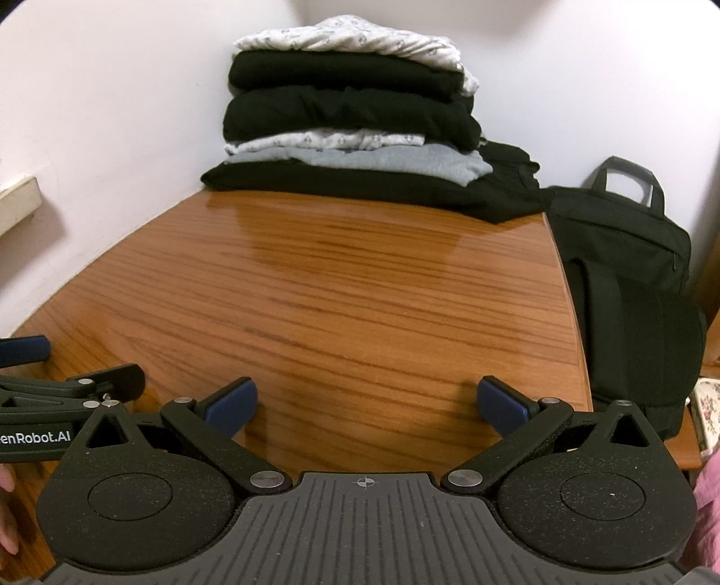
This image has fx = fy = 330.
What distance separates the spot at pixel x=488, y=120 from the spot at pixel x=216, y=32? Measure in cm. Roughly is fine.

48 centimeters.

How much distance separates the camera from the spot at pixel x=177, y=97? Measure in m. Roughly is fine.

0.31 meters.

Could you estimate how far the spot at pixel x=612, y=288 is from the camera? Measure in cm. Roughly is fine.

40 centimeters.

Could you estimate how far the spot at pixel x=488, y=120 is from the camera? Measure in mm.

534 millimeters.

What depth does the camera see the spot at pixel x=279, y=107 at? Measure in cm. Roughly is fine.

37 centimeters.

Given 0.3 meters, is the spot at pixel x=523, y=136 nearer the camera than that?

Nope.

